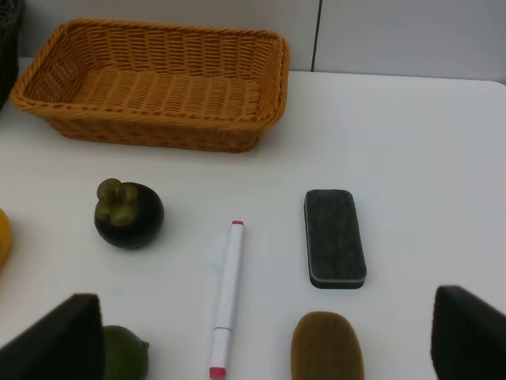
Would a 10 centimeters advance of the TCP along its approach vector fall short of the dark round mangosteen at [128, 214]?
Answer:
yes
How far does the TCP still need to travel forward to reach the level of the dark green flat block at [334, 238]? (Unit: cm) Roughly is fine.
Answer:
Still 30 centimeters.
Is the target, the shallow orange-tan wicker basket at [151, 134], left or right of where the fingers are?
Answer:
Left for the shallow orange-tan wicker basket at [151, 134].
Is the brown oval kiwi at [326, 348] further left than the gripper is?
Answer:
no
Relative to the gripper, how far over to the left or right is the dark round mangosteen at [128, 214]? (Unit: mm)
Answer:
Maybe 113 millimeters left.
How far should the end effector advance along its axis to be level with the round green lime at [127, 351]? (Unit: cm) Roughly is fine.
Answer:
17 centimeters along the approach axis.
